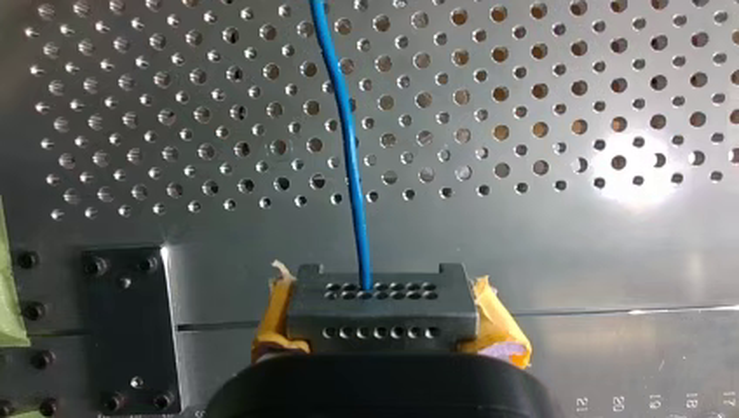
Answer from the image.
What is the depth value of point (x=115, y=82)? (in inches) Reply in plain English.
In camera coordinates, point (x=115, y=82) has a depth of 11 inches.

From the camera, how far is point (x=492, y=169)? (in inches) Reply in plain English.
The distance between the lens and point (x=492, y=169) is 11 inches.

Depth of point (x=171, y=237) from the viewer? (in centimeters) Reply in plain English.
The camera sees point (x=171, y=237) at a depth of 30 centimeters.

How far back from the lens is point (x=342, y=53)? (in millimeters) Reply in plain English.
From where the picture was taken, point (x=342, y=53) is about 278 millimeters away.

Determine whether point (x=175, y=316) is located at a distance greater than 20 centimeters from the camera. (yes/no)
yes

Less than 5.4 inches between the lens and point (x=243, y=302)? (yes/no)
no

